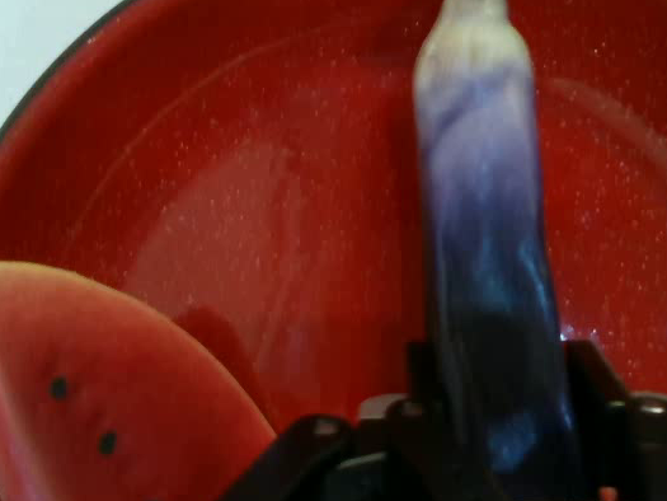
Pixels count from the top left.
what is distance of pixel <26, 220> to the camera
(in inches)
It's 8 inches away.
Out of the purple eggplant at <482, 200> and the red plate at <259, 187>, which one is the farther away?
The red plate is more distant.
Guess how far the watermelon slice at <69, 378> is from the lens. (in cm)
Roughly 16 centimeters.
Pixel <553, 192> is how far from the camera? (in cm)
Estimated at 22 centimeters.
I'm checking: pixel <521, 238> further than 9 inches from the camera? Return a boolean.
False
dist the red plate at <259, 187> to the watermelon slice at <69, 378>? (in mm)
That's roughly 84 millimeters.
